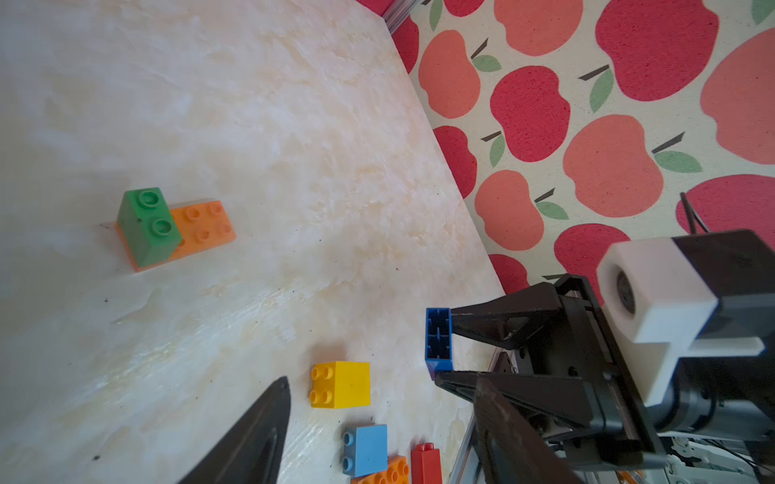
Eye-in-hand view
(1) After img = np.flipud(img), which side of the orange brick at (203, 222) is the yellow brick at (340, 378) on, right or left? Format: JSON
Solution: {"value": "right"}
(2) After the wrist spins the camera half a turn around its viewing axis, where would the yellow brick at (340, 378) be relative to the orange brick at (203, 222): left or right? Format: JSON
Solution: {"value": "left"}
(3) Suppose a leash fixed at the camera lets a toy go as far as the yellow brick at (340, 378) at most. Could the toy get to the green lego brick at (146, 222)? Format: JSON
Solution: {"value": "yes"}
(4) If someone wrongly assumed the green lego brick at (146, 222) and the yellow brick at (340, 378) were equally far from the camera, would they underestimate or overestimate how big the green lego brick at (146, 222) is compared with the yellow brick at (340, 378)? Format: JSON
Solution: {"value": "overestimate"}
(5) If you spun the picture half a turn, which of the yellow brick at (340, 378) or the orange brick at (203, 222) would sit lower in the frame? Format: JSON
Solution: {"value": "the orange brick"}
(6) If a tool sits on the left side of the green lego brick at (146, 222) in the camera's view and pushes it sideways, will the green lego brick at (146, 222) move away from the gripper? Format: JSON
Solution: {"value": "no"}
